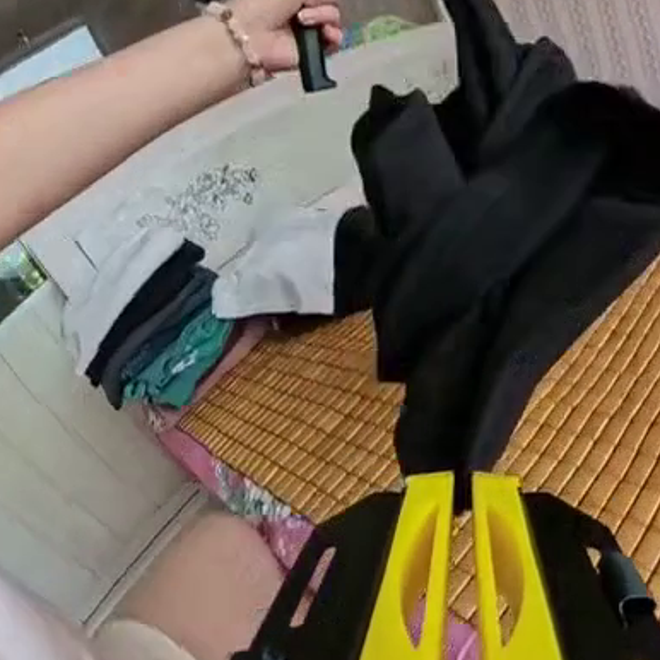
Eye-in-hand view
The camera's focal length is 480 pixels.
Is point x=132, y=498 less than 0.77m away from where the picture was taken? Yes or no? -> no
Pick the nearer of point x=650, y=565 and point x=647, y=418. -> I'd say point x=650, y=565.
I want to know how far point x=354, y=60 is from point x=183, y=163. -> About 0.66m.
